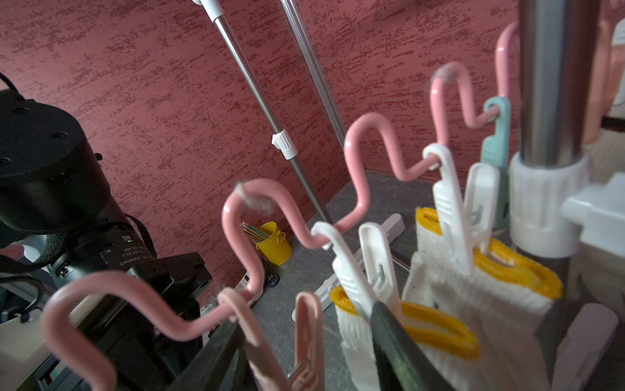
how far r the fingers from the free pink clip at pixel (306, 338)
0.010 m
